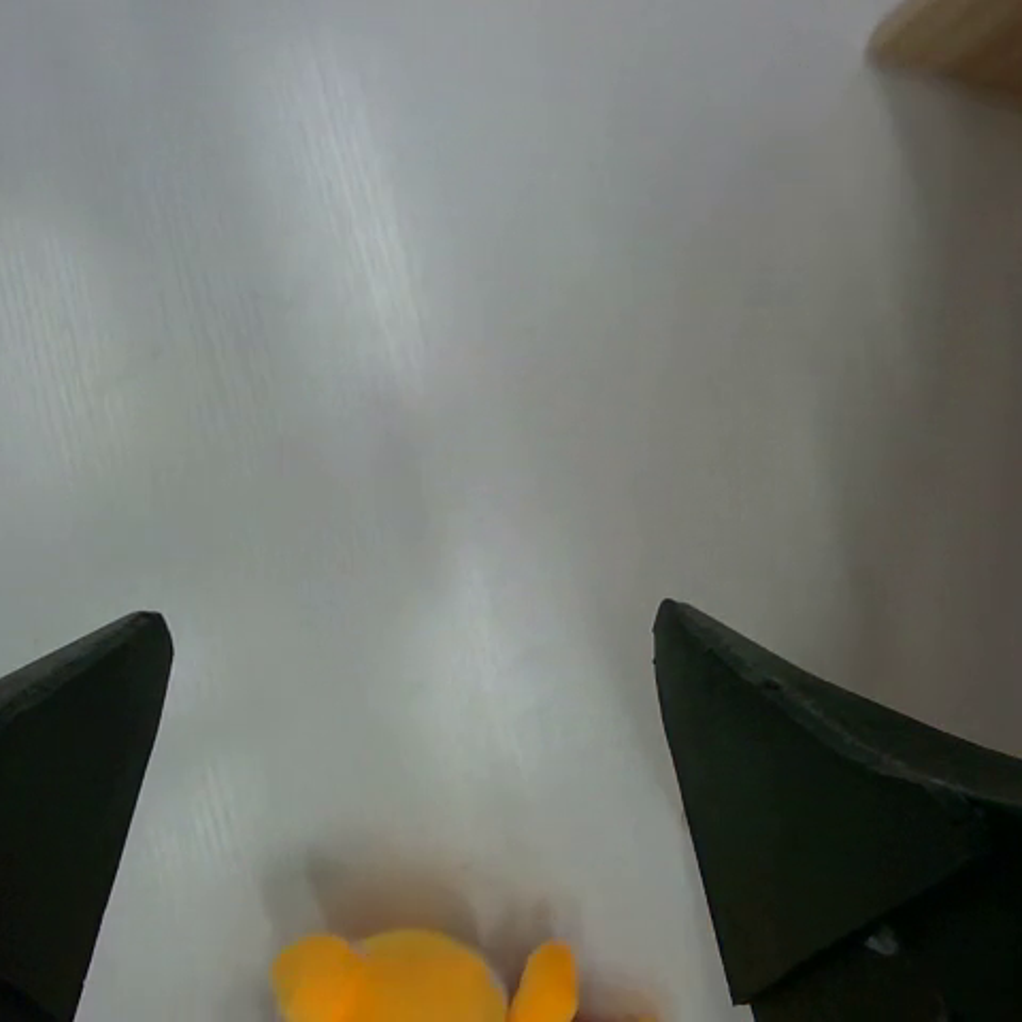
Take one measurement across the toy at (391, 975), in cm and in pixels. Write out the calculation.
True span ≈ 13.2 cm
Edges: (273, 975), (575, 975)
Span in pixels = 575 − 273 = 302 px
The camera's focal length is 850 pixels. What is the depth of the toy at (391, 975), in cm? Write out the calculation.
Depth = focal length × true span / span in pixels = 850 × 13.2 / 302 = 37.2 cm
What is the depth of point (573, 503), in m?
0.402
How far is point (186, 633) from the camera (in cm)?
38.9
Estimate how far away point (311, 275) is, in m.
0.388
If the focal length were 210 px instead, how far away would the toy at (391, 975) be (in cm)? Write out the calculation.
Depth = focal length × true span / span in pixels = 210 × 13.2 / 302 = 9.2 cm
